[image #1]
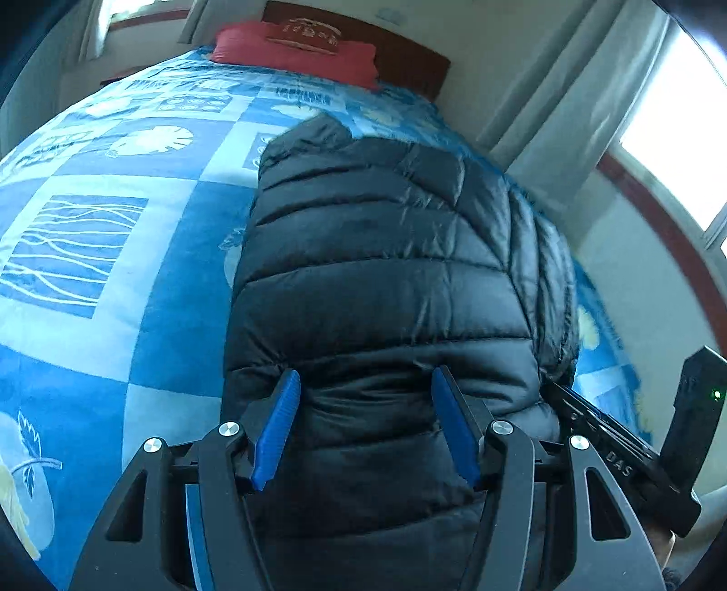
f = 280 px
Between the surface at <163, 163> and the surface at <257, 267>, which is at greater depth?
the surface at <163, 163>

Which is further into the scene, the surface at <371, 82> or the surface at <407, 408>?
the surface at <371, 82>

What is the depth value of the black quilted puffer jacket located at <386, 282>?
approximately 12.8 cm

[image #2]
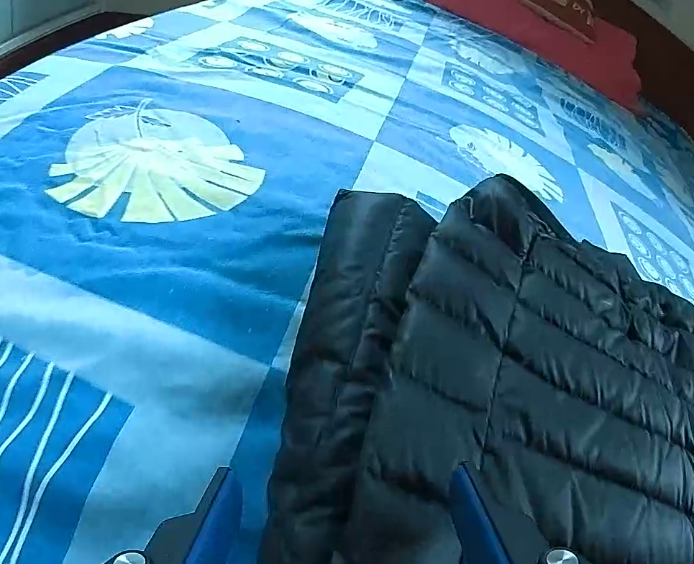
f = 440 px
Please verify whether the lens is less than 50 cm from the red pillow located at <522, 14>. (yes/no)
no

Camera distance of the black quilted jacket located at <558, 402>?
approximately 15.2 cm

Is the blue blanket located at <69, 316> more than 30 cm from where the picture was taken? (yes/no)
no

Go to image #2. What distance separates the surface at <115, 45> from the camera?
approximately 36.0 cm

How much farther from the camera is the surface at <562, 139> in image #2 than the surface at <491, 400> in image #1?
44.4 cm

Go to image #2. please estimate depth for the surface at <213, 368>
approximately 17.7 cm

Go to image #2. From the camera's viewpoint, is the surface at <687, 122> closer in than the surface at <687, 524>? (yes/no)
no

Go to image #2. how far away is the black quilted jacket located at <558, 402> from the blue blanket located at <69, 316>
approximately 21.0 cm

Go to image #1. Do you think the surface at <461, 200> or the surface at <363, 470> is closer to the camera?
the surface at <363, 470>

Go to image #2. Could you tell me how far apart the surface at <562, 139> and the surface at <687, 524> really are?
approximately 56.4 cm

